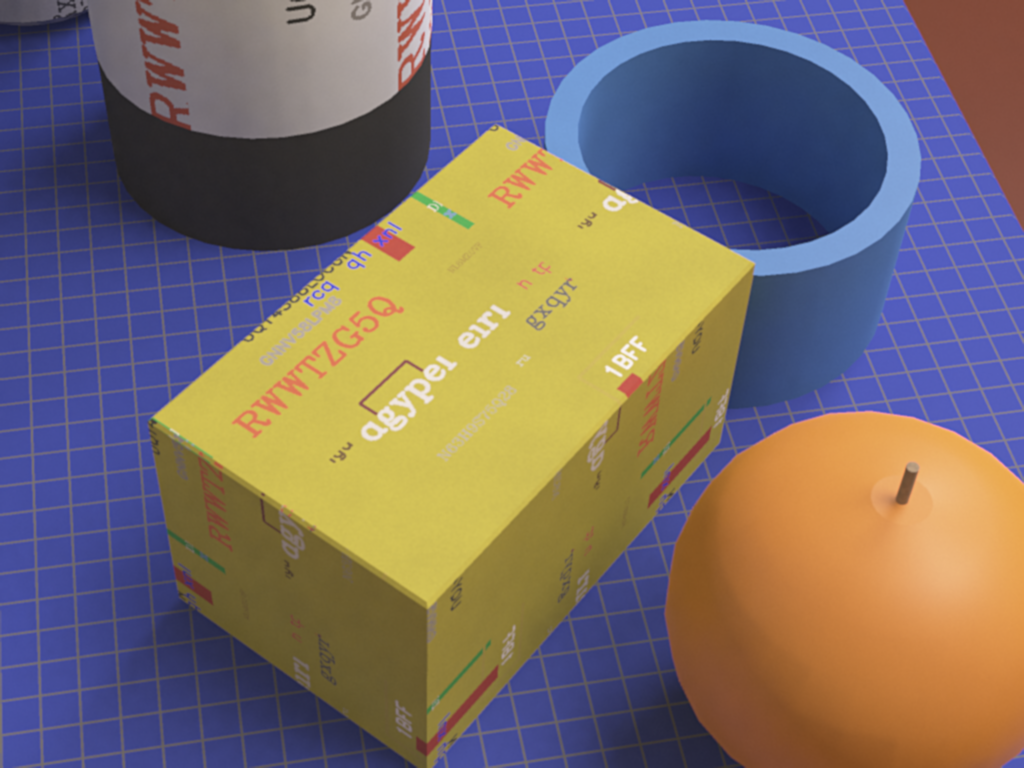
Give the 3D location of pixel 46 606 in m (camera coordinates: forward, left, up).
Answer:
(0.410, 0.104, -0.050)

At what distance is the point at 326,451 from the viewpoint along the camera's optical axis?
0.360 meters

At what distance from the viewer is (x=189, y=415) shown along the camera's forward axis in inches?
14.34

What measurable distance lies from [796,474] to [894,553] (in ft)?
0.084

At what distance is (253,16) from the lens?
0.425 m

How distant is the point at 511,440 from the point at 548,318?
0.111ft

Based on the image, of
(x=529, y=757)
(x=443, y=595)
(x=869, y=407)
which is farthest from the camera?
(x=869, y=407)

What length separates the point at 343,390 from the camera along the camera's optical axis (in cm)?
37.0

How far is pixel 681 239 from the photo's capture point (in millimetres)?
401

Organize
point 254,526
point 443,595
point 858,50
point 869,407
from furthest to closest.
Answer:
point 858,50, point 869,407, point 254,526, point 443,595

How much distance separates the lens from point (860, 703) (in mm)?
335

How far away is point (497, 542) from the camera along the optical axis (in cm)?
35.1

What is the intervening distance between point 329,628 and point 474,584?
0.121ft

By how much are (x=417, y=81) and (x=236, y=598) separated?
6.07 inches

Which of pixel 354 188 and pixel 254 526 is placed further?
pixel 354 188

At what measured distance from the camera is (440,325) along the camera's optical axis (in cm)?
38.2

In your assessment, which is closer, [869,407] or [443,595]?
[443,595]

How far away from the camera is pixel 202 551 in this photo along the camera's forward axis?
38.7cm

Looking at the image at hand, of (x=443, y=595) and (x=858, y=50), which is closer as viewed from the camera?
(x=443, y=595)

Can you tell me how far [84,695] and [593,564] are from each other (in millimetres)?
115

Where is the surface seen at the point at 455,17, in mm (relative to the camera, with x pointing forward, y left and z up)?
(550, 17, 110)

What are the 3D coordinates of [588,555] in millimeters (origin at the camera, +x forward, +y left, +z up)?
(403, -17, -38)

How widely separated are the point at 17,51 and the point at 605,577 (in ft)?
0.801
